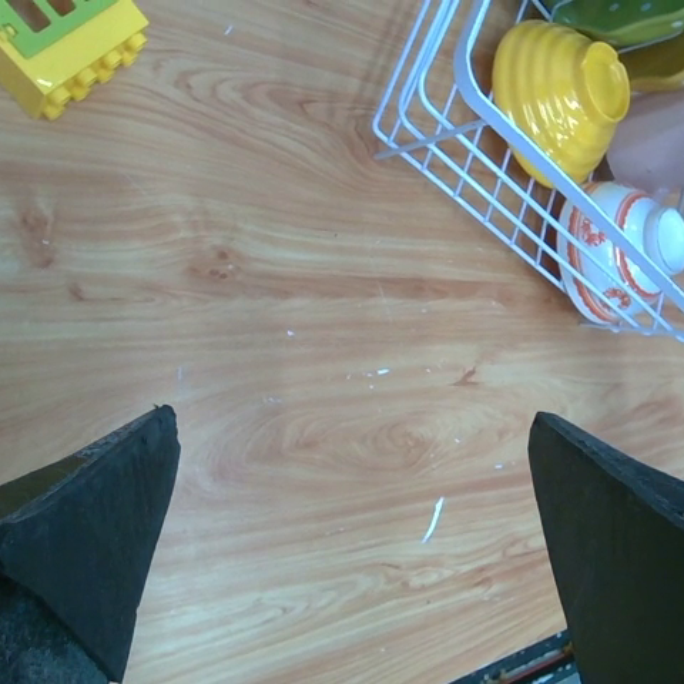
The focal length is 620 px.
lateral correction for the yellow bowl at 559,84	Right.
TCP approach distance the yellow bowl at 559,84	0.320 metres.
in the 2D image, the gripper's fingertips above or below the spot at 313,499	Above.
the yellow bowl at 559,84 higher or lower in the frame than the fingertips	Higher.
